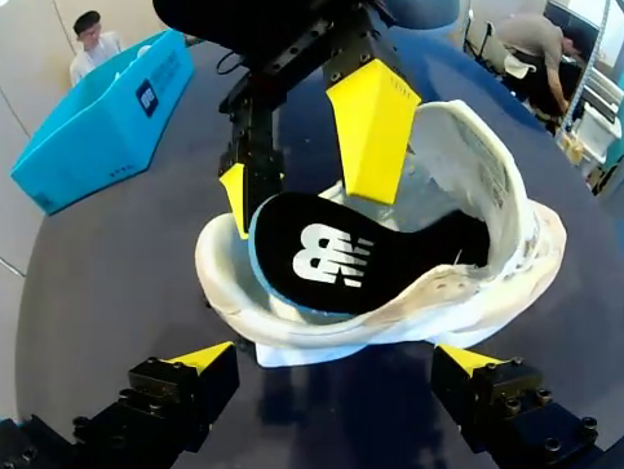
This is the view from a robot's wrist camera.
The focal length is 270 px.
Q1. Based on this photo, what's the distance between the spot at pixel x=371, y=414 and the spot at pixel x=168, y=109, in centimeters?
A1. Approximately 53.9 centimeters.

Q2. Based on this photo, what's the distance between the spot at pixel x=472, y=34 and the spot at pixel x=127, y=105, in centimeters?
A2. Approximately 209.7 centimeters.

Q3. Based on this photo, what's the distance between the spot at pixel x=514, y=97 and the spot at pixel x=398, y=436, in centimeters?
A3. Approximately 55.2 centimeters.

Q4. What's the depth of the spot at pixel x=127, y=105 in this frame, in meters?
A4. Approximately 0.292 meters.

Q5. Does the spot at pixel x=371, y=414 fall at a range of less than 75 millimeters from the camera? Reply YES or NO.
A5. NO.

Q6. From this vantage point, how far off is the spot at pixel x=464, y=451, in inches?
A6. Approximately 5.3 inches.

